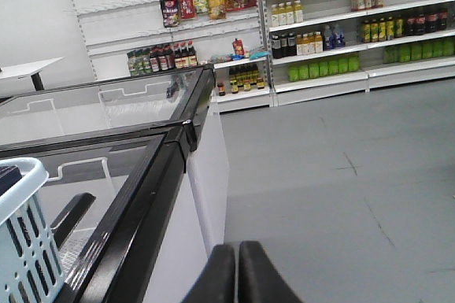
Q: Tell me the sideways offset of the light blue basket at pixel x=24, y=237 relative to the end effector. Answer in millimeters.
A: left: 205 mm
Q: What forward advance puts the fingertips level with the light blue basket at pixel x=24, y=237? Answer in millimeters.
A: 240 mm
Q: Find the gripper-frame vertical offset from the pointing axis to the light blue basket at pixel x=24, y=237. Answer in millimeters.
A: down: 131 mm
